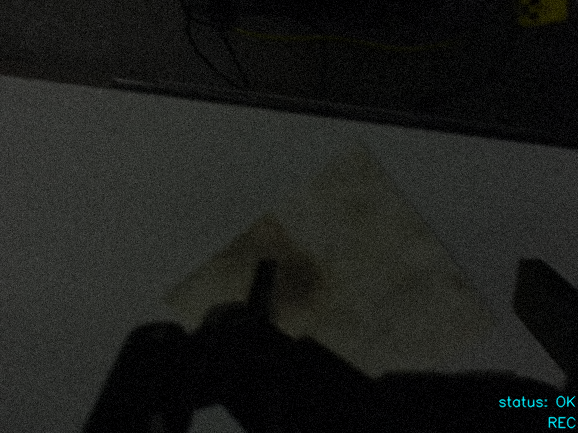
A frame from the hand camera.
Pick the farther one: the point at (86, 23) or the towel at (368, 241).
point at (86, 23)

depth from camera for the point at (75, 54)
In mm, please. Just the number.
1305

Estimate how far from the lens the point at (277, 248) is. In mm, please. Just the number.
505

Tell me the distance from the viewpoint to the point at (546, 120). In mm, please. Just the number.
1337

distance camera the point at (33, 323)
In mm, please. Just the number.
545

